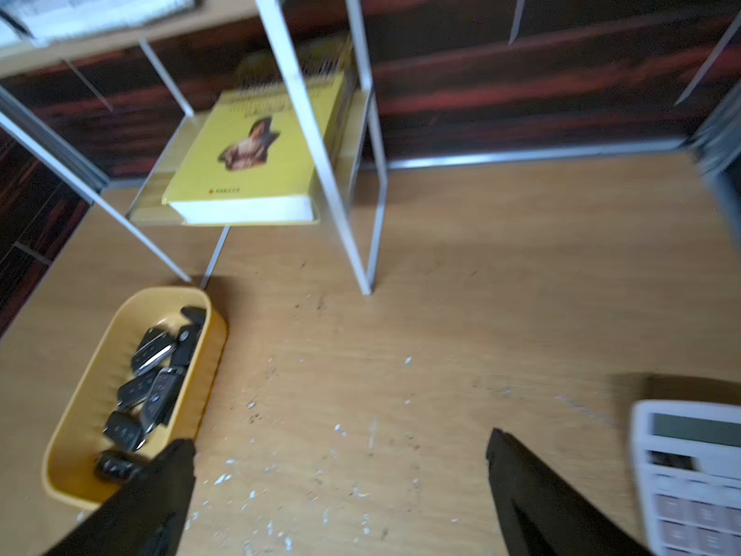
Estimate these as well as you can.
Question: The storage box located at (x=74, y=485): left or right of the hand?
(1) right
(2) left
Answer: 2

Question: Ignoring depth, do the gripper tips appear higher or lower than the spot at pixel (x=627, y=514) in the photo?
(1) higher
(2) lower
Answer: 1

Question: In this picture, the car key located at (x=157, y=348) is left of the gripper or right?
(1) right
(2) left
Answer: 2

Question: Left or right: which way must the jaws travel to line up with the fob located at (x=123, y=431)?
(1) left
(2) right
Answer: 1

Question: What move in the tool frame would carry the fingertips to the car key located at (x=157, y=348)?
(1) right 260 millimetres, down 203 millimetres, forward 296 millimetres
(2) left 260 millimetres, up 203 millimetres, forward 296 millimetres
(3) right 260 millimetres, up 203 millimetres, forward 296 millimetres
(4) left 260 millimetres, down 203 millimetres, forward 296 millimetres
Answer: 4

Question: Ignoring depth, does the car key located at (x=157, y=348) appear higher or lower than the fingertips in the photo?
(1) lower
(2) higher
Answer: 2

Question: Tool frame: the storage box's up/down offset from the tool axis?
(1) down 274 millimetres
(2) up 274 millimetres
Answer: 1

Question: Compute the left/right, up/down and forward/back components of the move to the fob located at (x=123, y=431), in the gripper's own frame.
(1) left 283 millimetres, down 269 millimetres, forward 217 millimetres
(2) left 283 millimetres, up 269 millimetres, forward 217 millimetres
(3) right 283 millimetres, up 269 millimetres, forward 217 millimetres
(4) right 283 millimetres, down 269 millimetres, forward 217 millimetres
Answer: 1

